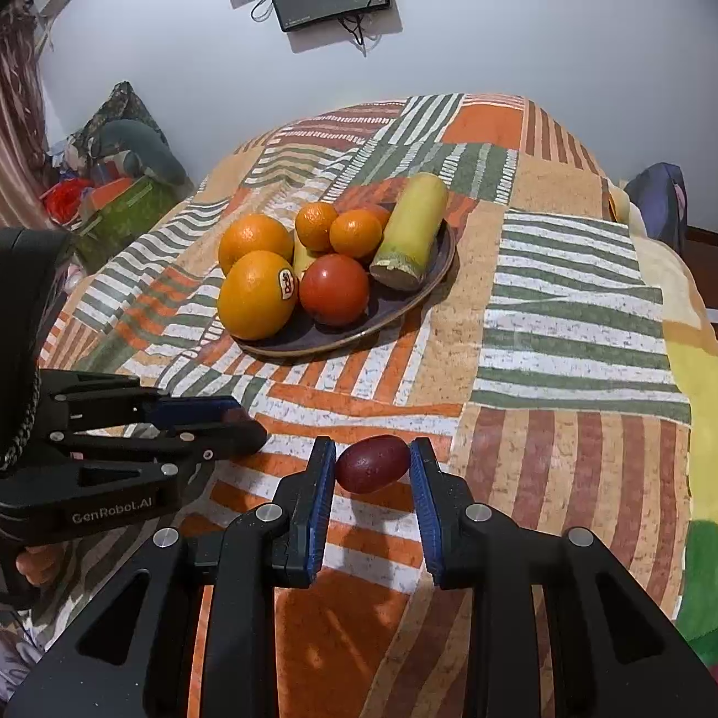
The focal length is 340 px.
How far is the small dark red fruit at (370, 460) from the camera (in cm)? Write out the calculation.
True size ≈ 1.8 cm
Edge pixels: (361, 440), (383, 488)
Apparent size = √((383 - 361)² + (488 - 440)²) = 53 px
Depth = focal length × true size / apparent size = 340 × 1.8 / 53 = 11.5 cm
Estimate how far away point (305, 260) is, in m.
0.241
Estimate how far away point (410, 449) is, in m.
0.117
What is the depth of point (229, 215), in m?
0.401
